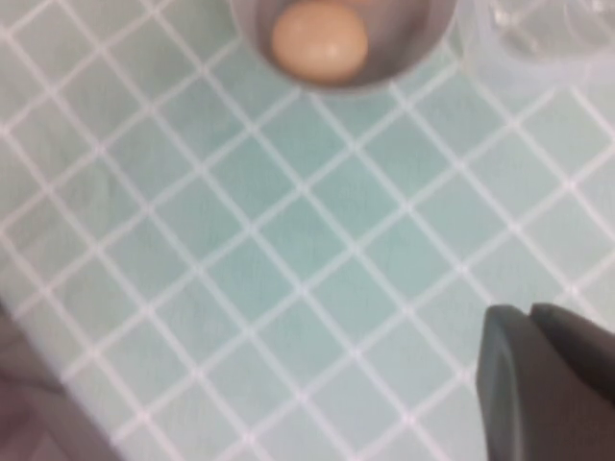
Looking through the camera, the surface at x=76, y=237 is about 35cm away.
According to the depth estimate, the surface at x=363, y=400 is 33cm from the camera.
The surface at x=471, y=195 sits 34cm from the camera.
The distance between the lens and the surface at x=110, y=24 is 36cm.
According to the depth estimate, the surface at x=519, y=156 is 34cm from the camera.
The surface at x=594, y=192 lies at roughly 33cm from the camera.
